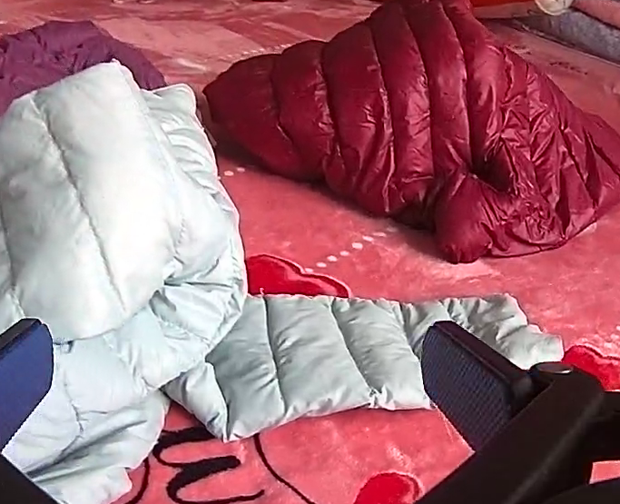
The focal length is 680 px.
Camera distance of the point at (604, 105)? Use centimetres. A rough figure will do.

105 cm.

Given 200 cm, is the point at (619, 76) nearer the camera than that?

Yes.

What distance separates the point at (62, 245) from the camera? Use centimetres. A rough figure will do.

36 cm.

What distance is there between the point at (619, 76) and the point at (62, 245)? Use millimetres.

1238 mm.

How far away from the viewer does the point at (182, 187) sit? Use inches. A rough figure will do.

17 in.

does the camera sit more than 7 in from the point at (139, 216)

Yes.

